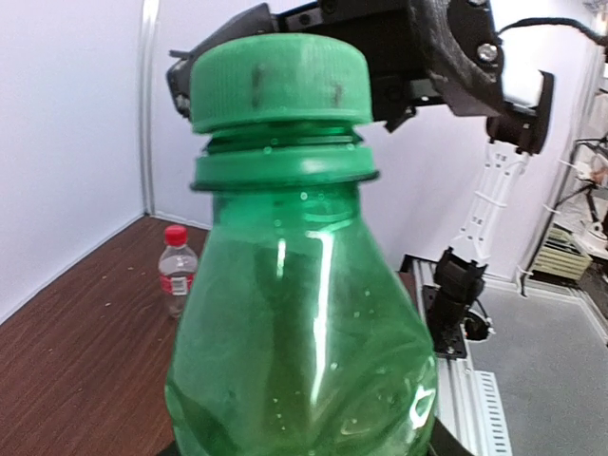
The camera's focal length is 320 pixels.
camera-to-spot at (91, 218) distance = 614mm
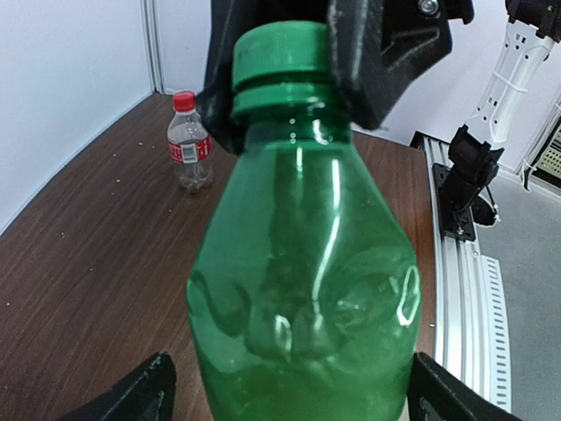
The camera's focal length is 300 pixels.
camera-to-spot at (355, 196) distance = 60mm
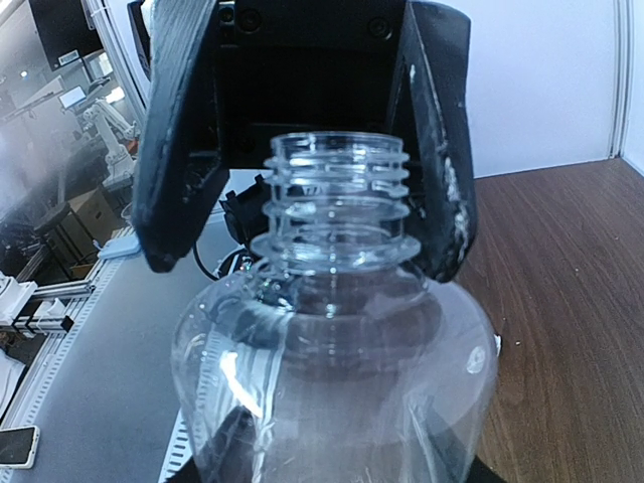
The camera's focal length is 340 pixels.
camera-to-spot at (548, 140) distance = 596mm
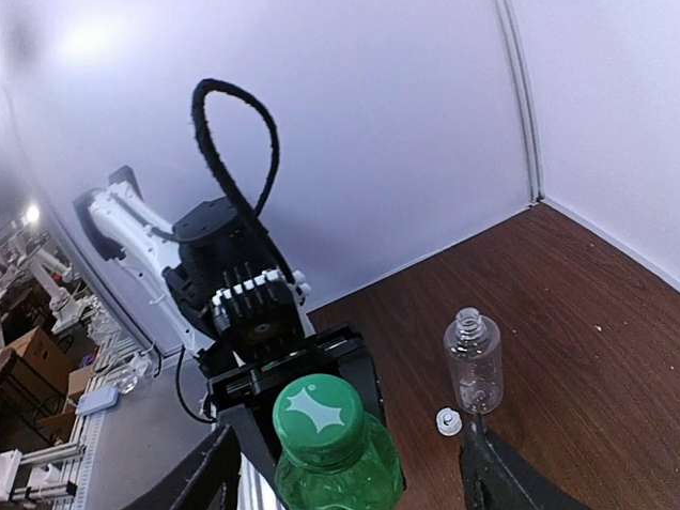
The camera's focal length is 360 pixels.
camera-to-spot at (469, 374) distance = 390mm
